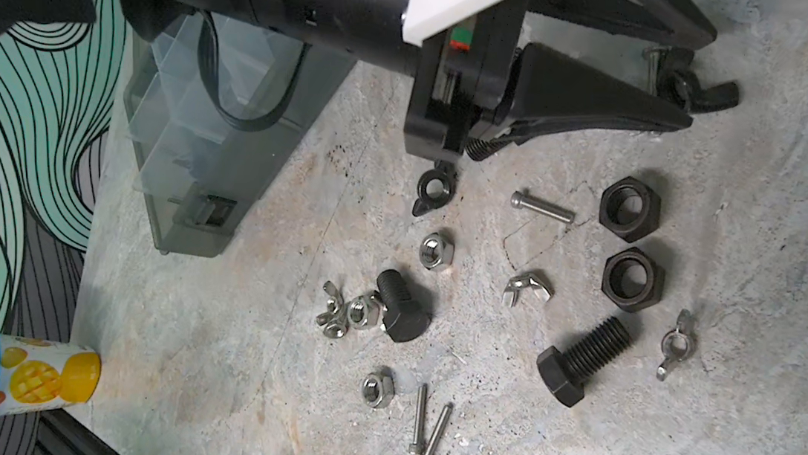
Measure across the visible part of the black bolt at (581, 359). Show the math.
Actual size ≈ 4.1 cm
Edge pixels: (547, 387), (624, 326)
Size in the image = √((624 - 547)² + (387 - 326)²) = 98 px
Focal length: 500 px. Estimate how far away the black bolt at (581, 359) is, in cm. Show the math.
Distance from the camera = focal length × actual size / size in the image = 500 × 4.1 / 98 = 20.9 cm
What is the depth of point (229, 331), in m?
0.424
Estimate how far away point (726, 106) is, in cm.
20.9
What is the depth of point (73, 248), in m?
0.683
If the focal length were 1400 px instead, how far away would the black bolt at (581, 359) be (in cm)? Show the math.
Distance from the camera = focal length × actual size / size in the image = 1400 × 4.1 / 98 = 58.6 cm
